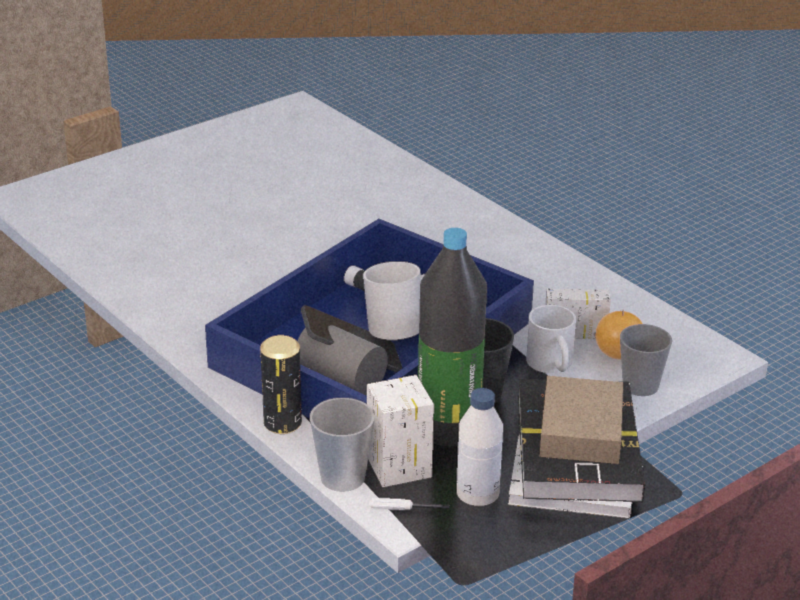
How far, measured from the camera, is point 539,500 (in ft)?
6.81

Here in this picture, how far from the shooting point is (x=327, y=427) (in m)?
2.12

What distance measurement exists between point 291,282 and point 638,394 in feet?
1.79

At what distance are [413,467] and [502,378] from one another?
0.717 feet

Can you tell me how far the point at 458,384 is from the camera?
2.13 metres

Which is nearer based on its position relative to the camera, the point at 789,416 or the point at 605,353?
the point at 605,353

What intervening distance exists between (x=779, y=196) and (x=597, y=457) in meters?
2.85

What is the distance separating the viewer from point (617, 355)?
7.684 ft

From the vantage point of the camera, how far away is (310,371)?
220.4cm

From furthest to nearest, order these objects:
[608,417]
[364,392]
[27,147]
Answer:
1. [27,147]
2. [364,392]
3. [608,417]

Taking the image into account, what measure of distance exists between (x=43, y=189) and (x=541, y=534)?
120.6 cm

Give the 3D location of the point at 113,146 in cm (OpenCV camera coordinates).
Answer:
(-68.1, -36.5, 380.2)

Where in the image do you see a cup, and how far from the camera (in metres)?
[644,357], 2.244 metres

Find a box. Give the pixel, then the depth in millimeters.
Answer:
(582,419), 2100 millimeters

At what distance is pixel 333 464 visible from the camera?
2073 mm

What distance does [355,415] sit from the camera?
2.11 meters

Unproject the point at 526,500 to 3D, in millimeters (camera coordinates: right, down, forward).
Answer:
(164, 261, 2079)

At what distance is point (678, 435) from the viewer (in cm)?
375.7
